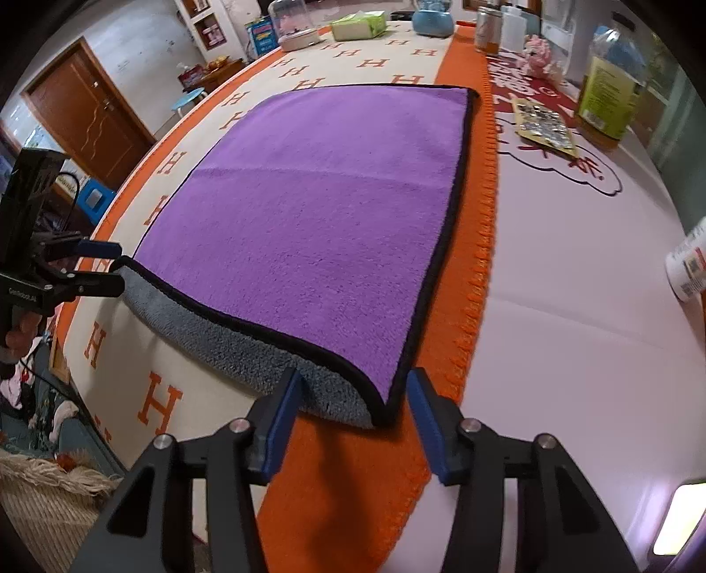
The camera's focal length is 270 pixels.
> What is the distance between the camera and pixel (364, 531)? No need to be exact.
Somewhere near 108 mm.
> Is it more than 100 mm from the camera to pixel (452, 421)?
no
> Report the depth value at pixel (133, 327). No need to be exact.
Estimated at 187 mm.
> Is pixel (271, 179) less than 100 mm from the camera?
no
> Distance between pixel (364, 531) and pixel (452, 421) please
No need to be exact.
approx 93 mm
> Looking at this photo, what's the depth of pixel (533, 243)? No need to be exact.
154 mm.
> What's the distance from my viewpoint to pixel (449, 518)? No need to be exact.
Estimated at 104 mm.
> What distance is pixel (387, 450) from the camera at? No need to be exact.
Approximately 125 mm.
